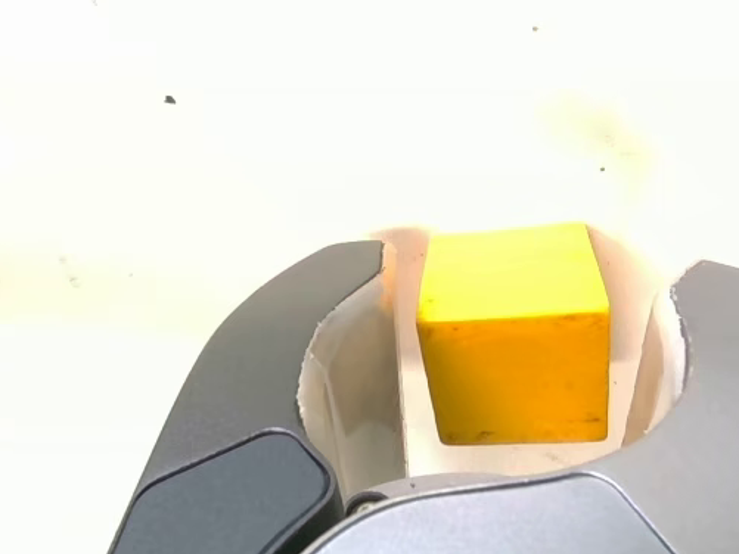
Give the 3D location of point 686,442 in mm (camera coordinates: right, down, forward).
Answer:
(35, 18, 62)

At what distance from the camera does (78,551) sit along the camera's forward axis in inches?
10.96

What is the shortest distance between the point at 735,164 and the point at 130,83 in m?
0.15

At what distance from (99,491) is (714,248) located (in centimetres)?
25.2

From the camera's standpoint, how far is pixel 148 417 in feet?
0.71

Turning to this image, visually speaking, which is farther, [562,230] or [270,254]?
[270,254]

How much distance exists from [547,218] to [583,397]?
0.167 ft

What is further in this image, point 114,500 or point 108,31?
point 114,500

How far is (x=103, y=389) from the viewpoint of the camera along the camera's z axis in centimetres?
21.3

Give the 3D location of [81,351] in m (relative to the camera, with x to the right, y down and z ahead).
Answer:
(-0.102, 0.026, 0.205)

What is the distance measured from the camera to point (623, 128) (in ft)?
0.44

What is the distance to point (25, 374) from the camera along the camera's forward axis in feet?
0.71

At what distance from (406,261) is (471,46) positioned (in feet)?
0.19

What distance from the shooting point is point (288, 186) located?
157 millimetres

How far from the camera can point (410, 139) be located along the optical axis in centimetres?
14.5

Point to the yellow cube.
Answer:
[517,358]

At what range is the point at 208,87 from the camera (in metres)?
0.15

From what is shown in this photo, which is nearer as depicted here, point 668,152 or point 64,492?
point 668,152
